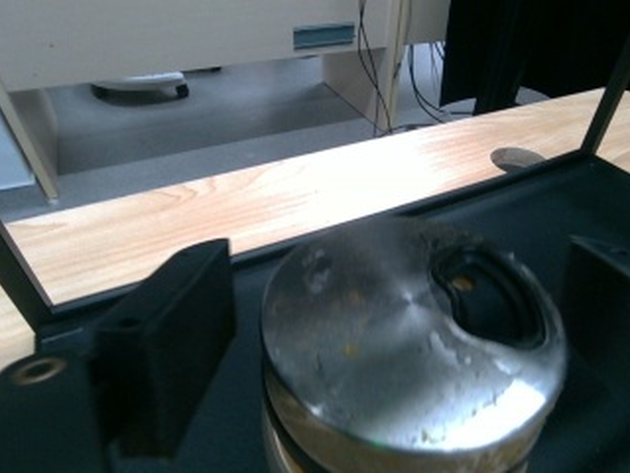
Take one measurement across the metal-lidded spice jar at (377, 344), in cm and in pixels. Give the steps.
True span ≈ 5.4 cm
Edge pixels: (264, 344), (566, 344)
Span in the image = 566 - 264 = 302 px
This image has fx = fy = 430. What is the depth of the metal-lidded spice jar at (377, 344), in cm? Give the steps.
Depth = focal length * true span / span in the image = 430 * 5.4 / 302 = 7.7 cm
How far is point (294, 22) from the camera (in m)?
1.463
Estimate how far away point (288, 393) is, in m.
0.069
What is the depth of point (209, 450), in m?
0.181
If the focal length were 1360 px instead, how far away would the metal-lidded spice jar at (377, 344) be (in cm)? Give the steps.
Depth = focal length * true span / span in the image = 1360 * 5.4 / 302 = 24.3 cm
